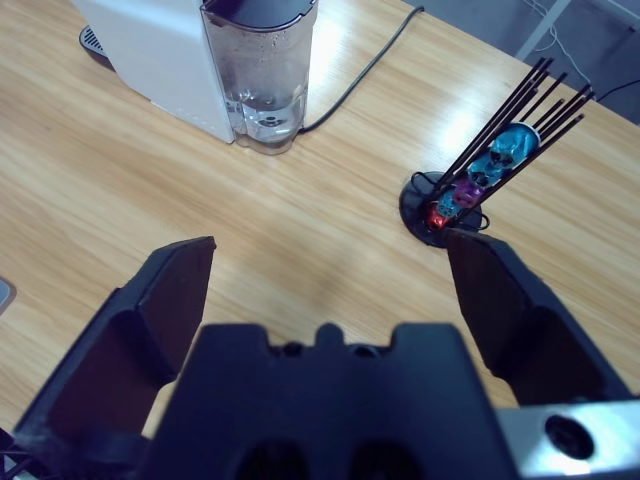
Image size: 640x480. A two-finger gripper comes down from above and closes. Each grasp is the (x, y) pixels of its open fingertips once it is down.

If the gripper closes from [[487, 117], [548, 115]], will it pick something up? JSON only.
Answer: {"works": true}

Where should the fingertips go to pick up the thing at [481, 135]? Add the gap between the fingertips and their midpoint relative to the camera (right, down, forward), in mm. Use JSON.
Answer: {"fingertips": [[498, 90], [558, 153]], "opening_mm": 69, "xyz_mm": [158, -105, 233]}

